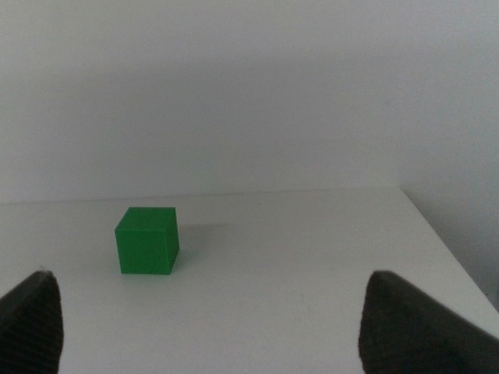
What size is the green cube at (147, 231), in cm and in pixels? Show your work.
True span ≈ 6.7 cm
Opposite edges: (147, 207), (147, 274)
Span in the image = 274 − 207 = 67 px
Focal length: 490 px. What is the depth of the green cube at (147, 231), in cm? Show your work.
Distance = focal length × true span ÷ span in the image = 490 × 6.7 ÷ 67 = 49.0 cm
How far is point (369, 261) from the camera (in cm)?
48.7
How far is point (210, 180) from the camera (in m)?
0.653
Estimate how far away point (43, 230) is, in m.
0.607
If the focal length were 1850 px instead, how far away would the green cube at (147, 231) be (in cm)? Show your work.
Distance = focal length × true span ÷ span in the image = 1850 × 6.7 ÷ 67 = 185.0 cm
